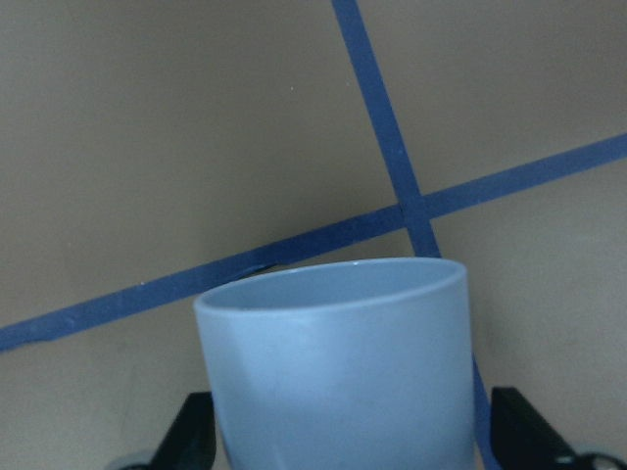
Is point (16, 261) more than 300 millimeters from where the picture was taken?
No.
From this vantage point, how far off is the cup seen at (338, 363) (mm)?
99
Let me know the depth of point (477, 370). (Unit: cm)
18.0
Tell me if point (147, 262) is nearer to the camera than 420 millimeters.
Yes.
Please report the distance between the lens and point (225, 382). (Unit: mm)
112
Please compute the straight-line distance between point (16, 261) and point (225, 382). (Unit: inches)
4.2
